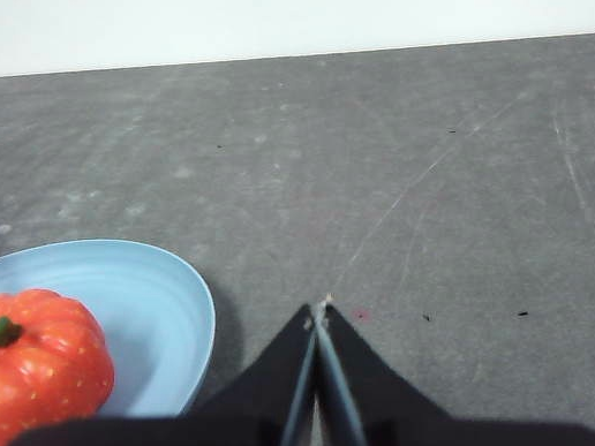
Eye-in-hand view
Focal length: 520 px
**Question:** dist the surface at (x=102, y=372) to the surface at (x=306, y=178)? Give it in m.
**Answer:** about 0.246 meters

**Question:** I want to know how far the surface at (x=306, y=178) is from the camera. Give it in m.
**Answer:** about 0.440 meters

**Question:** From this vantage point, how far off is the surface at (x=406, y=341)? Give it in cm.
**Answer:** about 27.9 centimeters

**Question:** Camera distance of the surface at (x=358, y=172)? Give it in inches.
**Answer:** about 17.2 inches

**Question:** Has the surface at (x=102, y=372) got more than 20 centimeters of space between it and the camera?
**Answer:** yes

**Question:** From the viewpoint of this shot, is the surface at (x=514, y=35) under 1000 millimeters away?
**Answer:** yes

